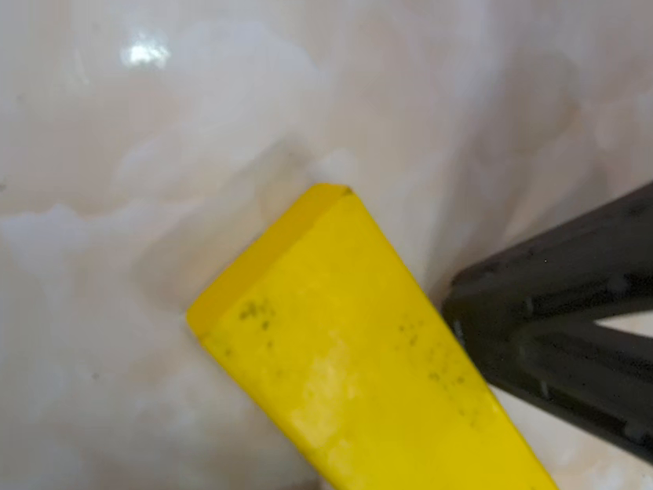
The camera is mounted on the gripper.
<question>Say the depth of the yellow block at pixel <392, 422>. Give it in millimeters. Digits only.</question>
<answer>82</answer>
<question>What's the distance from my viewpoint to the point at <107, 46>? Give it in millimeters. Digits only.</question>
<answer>74</answer>
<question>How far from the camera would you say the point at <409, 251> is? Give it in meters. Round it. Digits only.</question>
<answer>0.10</answer>
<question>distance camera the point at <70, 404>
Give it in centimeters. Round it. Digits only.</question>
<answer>8</answer>
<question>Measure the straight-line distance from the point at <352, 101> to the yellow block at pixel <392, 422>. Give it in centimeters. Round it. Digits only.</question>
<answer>5</answer>
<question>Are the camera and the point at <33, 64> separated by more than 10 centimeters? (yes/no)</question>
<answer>no</answer>
